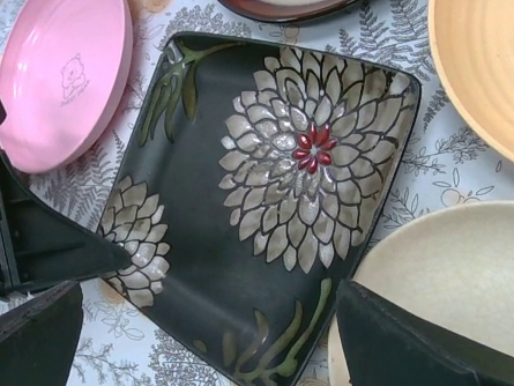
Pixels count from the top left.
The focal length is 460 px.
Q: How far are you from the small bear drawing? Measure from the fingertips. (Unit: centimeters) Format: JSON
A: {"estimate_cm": 35.8}
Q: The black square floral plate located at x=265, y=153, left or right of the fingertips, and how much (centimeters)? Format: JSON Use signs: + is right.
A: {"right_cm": 3.4}
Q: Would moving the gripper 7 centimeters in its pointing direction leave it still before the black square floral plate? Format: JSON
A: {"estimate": true}
